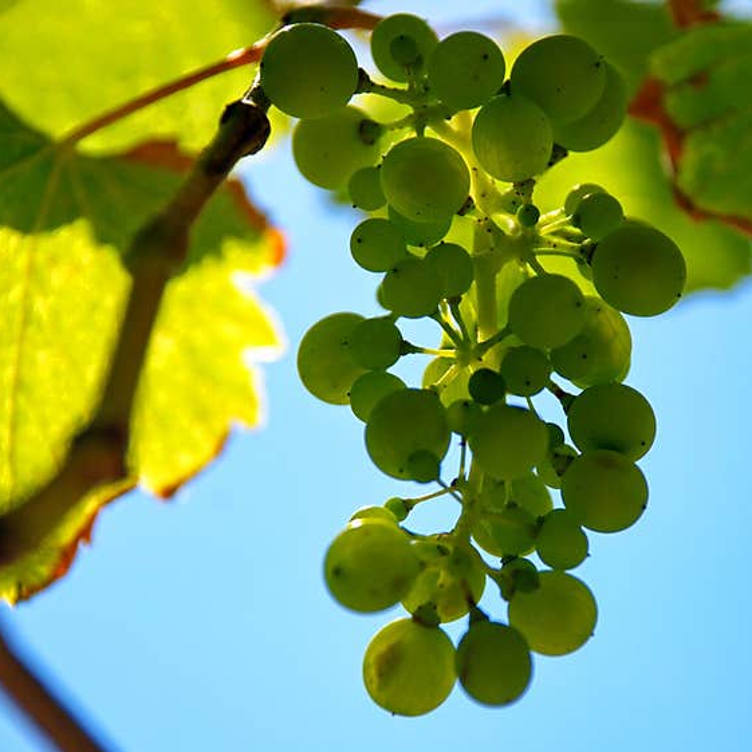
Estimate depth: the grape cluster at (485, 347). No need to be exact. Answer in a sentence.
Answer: The distance from the camera to the grape cluster at (485, 347) comes out to 26 centimeters.
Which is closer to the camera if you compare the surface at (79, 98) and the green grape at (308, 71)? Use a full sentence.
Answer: Of the surface at (79, 98) and the green grape at (308, 71), the lower depth value goes to the green grape at (308, 71).
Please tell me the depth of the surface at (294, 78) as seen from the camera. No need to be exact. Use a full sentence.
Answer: From the viewpoint of this photo, the surface at (294, 78) is 25 centimeters away.
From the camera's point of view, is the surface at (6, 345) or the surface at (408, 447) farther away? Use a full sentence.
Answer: Of the two, the surface at (408, 447) and the surface at (6, 345), the farther is the surface at (6, 345).
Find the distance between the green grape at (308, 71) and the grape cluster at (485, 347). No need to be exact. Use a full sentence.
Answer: The distance separating the green grape at (308, 71) and the grape cluster at (485, 347) is roughly 5 centimeters.
